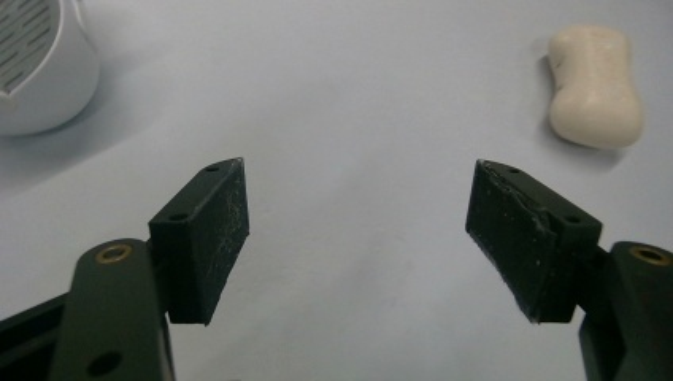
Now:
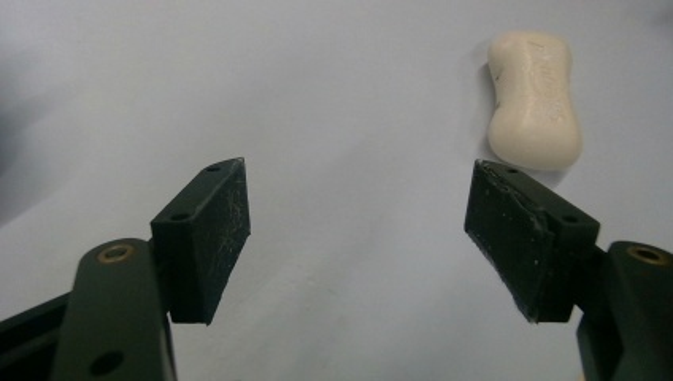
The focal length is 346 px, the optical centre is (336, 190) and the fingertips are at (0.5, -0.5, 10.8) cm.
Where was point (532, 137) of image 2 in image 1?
[596, 114]
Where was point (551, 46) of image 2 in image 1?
[612, 37]
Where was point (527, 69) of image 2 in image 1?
[591, 55]
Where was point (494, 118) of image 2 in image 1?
[556, 99]
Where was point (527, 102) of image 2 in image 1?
[591, 83]
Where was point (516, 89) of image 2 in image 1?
[580, 73]
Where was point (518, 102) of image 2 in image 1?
[581, 83]
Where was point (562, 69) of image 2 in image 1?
[623, 55]
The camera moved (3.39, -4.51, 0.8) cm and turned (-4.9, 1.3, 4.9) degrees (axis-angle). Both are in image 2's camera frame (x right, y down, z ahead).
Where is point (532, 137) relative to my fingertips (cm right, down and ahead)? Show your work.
In image 1: (596, 114)
Lens distortion: small
Without the rotation = (596, 114) rotated by (4.9, -1.3, -4.9) degrees = (582, 62)
Parallax in y = 62 - 137 = -75 px
Pixels from centre = 62 - 190 = -128 px
Depth = (focal length * move down - pixels from centre * move ahead) / parallax = (346 * (-4.51) - (-128) * 0.8) / (-75) = (-1560.46 - (-102.4)) / (-75) = -1458.06 / (-75) = 19.4 cm
Right of the camera = (x - centre x) * depth / focal length = (532 - 336) * 19.4 / 346 = 11.0 cm
Down from the camera = (y - centre y) * depth / focal length = (137 - 190) * 19.4 / 346 = -3.0 cm
Offset = (right, down, depth) - fingertips = (11.0, -3.0, 19.4) - (0.5, -0.5, 10.8) = (10.5, -2.5, 8.6) cm
Between the fingers? no
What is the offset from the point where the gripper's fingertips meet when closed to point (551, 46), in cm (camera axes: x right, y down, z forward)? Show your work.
In image 1: (612, 37)
Lens distortion: small
Without the rotation = (612, 37) rotated by (4.9, -1.3, -4.9) degrees = (596, -21)
Parallax in y = -21 - 46 = -67 px
Pixels from centre = -21 - 190 = -211 px
Depth = (focal length * move down - pixels from centre * move ahead) / parallax = (346 * (-4.51) - (-211) * 0.8) / (-67) = (-1560.46 - (-168.8)) / (-67) = -1391.66 / (-67) = 20.8 cm
Right of the camera ~ 13.1 cm
Down from the camera ~ -8.7 cm
Offset = (right, down, depth) - fingertips = (13.1, -8.7, 20.8) - (0.5, -0.5, 10.8) = (12.6, -8.2, 10.0) cm
Between the fingers? no
